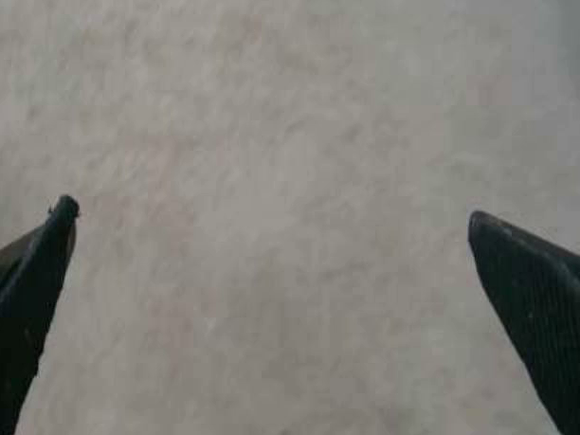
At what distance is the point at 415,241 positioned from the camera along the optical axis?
1.220 feet

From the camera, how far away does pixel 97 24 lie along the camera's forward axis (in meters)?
0.400

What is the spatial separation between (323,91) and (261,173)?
0.090 meters

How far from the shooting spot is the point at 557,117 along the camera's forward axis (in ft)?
1.502

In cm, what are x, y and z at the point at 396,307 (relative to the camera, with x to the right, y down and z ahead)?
(7.7, 5.0, 34.9)

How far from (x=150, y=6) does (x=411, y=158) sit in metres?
0.258

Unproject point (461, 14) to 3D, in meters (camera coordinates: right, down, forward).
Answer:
(0.175, -0.158, 0.502)

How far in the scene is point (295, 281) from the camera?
34.2cm

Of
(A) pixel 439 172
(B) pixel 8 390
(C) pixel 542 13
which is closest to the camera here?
(B) pixel 8 390

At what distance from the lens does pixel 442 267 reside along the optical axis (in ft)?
1.210

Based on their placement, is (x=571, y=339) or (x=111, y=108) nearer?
(x=571, y=339)

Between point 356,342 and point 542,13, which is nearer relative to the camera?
point 356,342

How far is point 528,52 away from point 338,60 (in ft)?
0.671

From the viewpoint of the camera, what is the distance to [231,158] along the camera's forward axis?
36.8cm

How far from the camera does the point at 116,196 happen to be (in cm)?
33.7

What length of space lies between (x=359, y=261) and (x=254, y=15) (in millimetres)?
207

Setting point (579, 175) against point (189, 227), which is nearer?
point (189, 227)

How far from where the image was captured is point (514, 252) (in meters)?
0.109

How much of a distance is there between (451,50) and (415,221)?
166 mm

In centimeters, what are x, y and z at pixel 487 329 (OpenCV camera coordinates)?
(14.6, 6.3, 35.8)

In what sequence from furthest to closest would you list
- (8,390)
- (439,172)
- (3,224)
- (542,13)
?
(542,13), (439,172), (3,224), (8,390)

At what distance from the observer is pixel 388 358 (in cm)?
33.5

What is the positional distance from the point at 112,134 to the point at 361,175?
0.668 feet
